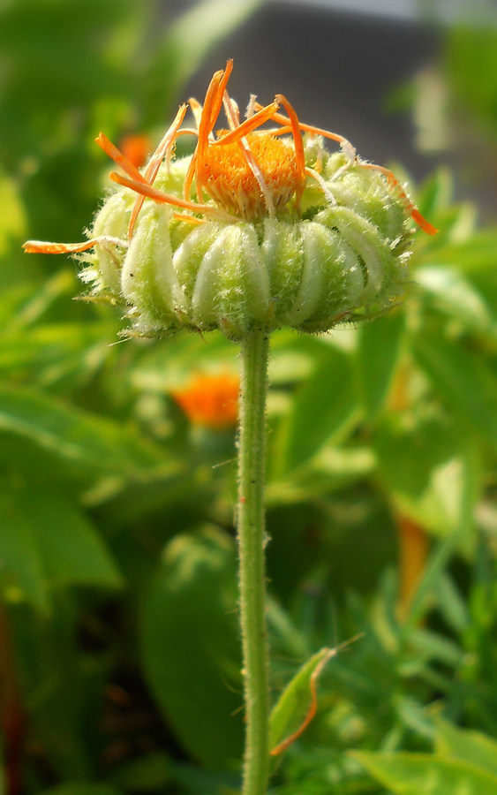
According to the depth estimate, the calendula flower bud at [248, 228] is 10.4cm from the camera.
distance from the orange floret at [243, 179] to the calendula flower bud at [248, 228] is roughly 0.5cm
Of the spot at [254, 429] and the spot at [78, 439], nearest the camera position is the spot at [254, 429].
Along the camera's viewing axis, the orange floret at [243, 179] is 10.7cm out.
